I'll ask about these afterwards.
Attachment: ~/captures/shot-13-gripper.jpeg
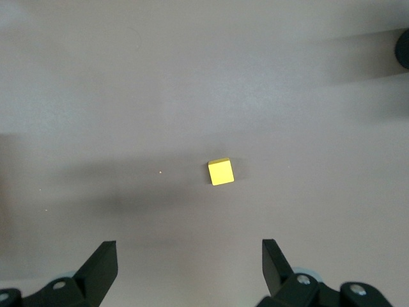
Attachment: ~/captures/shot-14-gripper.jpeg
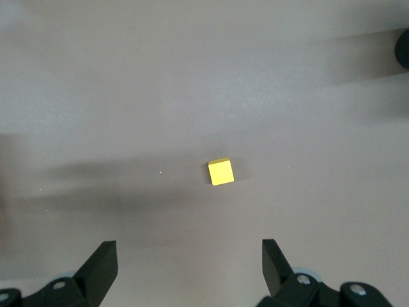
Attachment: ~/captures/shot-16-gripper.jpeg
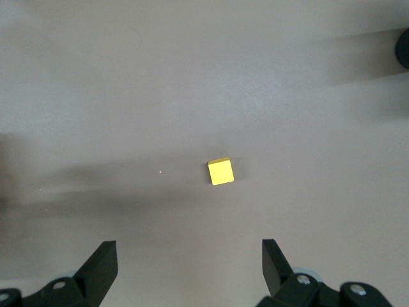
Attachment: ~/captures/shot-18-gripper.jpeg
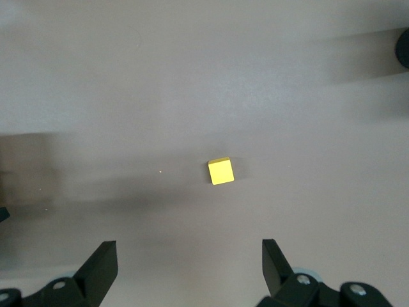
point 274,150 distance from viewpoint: 58.8cm.
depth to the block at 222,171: 55.2cm.
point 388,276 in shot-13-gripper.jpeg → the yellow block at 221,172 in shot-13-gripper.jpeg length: 51.0cm.
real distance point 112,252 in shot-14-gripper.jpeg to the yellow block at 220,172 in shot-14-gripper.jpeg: 41.6cm.
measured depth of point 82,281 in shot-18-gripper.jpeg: 11.3cm.
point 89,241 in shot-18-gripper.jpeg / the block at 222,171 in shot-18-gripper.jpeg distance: 39.8cm.
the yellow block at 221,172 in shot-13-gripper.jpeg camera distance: 55.3cm.
